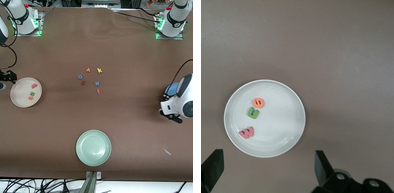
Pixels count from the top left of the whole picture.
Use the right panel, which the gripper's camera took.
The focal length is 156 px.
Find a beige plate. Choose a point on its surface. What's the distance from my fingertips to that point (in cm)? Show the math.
Where the fingertips would meet: pixel (270, 153), depth ≈ 16.4 cm
Beige plate: pixel (280, 120), depth ≈ 40.1 cm
Forward = object depth − fingertip depth = 40.1 − 16.4 = 23.7 cm
Right of the fingertips ≈ 0.9 cm
Down from the fingertips ≈ 0.0 cm
Total distance = √(forward² + right² + down²) = √(23.7² + 0.9² + 0.0²) = 23.7 cm
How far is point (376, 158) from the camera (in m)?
0.436
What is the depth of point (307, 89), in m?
0.396
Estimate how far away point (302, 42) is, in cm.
37.7
